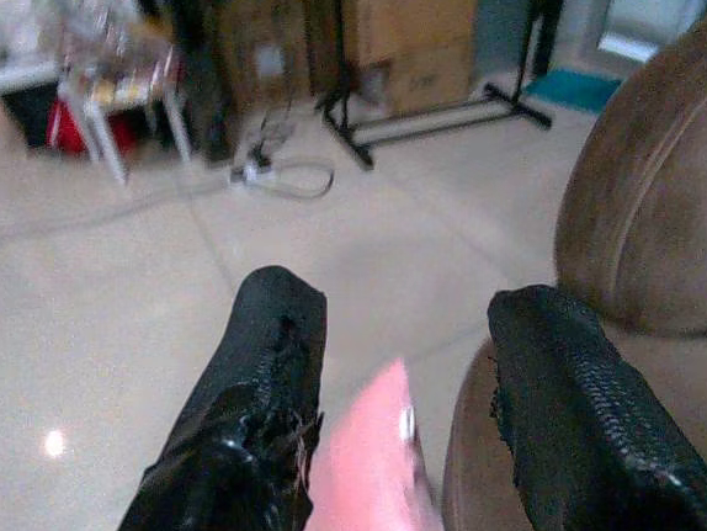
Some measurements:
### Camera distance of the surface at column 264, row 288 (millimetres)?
Its depth is about 89 millimetres.

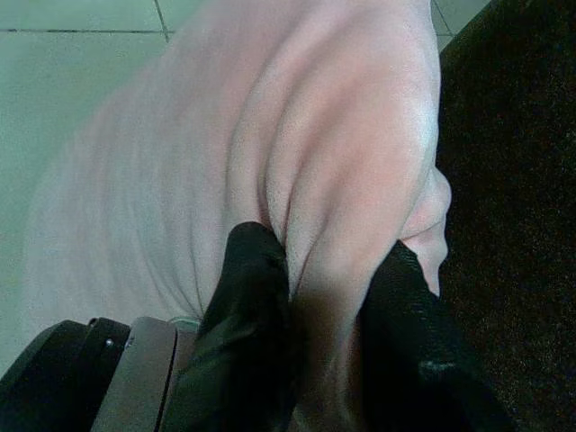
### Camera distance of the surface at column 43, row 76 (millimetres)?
Its depth is about 414 millimetres.

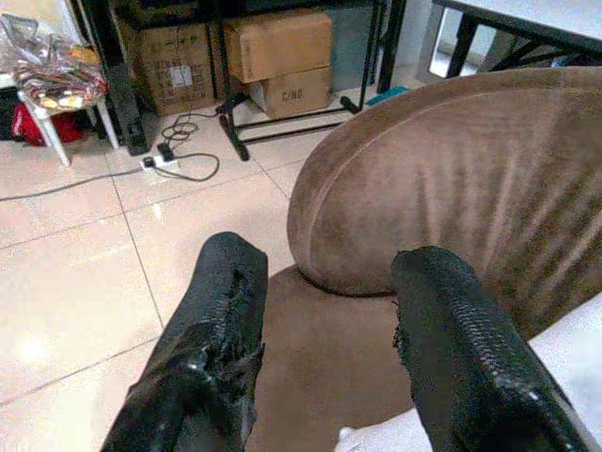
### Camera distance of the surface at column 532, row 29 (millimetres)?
Its depth is about 655 millimetres.

